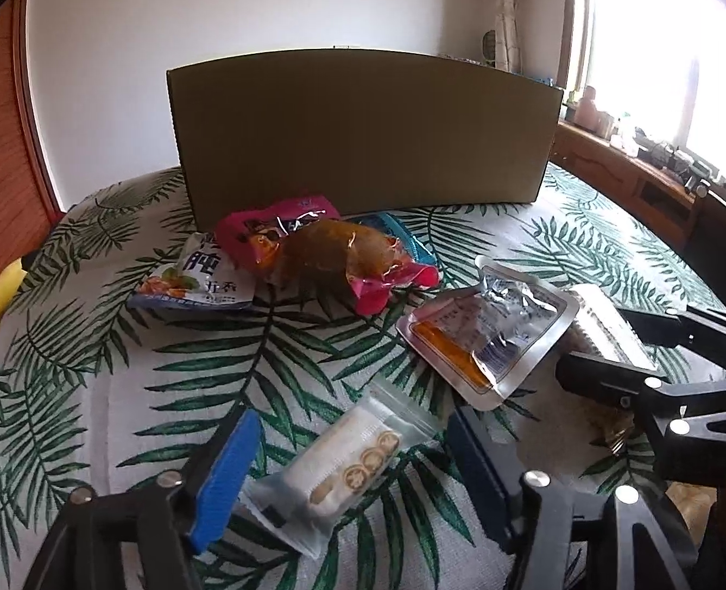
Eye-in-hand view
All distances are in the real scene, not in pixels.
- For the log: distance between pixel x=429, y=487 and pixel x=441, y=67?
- 23.3 cm
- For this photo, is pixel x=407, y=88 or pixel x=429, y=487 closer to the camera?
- pixel x=429, y=487
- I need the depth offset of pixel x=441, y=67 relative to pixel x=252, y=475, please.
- 7.8 cm
